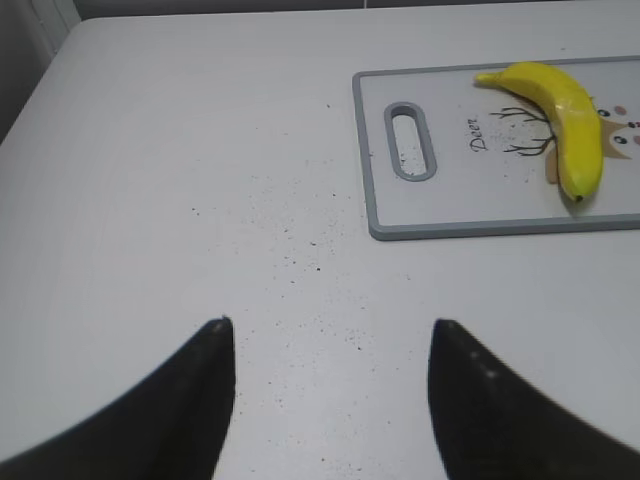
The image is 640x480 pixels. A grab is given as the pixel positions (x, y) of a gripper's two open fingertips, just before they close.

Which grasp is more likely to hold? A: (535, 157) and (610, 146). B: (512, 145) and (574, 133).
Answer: A

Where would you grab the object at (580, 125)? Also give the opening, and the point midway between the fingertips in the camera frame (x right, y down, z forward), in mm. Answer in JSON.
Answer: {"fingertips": [[528, 123], [607, 131]], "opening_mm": 69, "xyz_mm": [227, -91, 459]}

